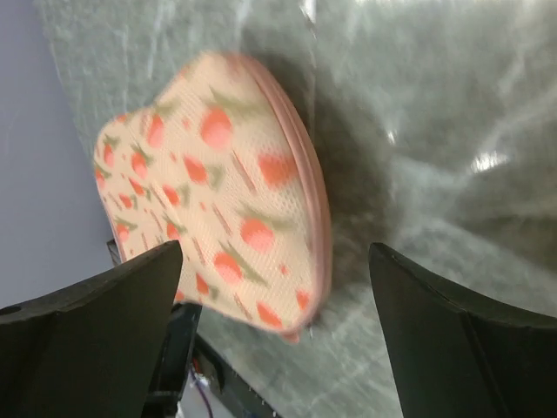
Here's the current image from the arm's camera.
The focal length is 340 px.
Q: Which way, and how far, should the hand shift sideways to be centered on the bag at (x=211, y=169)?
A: Probably 3.9 centimetres to the left.
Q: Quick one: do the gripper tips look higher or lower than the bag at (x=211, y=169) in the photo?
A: In the photo, the gripper tips appear lower than the bag at (x=211, y=169).
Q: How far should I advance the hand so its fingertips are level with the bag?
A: 6.6 centimetres or so.
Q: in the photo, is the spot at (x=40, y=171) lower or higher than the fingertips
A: The spot at (x=40, y=171) is higher in the photo.
